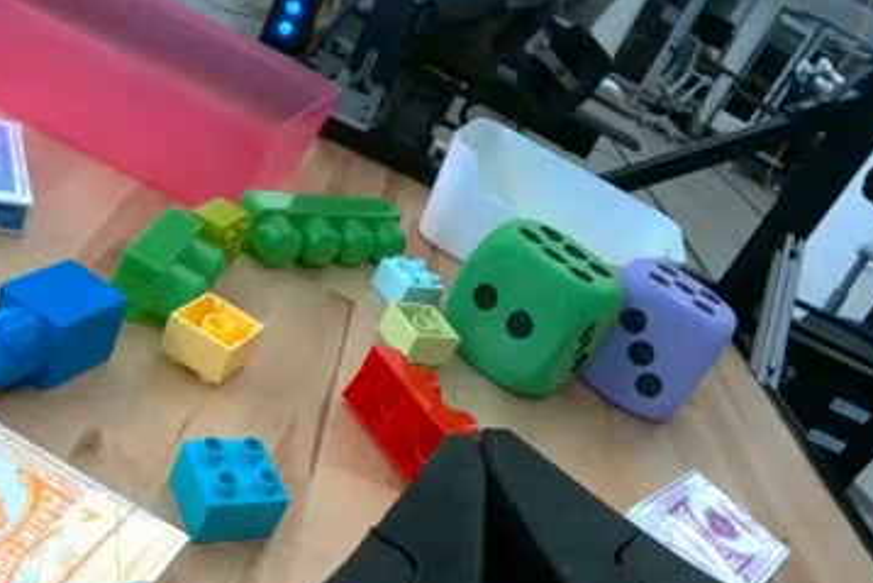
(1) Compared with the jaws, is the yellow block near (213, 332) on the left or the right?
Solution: Left
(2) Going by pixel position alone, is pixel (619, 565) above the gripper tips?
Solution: No
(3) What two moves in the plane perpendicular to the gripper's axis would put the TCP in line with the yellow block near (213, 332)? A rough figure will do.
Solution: 10 cm left, 7 cm down
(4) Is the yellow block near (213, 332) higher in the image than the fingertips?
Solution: Yes
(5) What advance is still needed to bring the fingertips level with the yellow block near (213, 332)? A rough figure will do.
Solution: 23 cm
